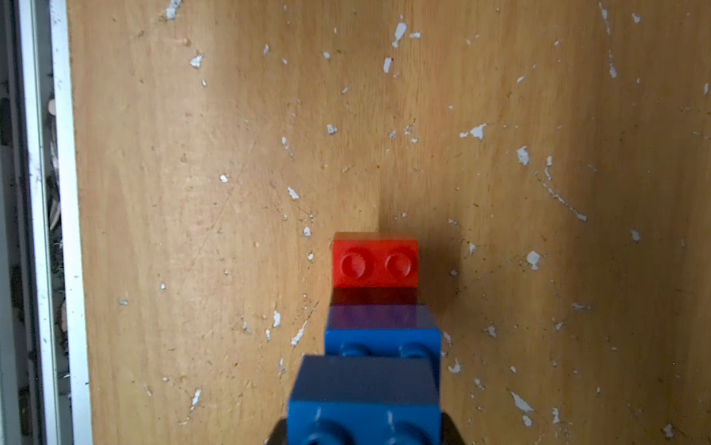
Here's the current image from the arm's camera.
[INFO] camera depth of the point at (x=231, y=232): 196 mm
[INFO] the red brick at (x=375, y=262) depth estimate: 140 mm
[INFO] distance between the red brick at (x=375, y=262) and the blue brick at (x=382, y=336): 40 mm
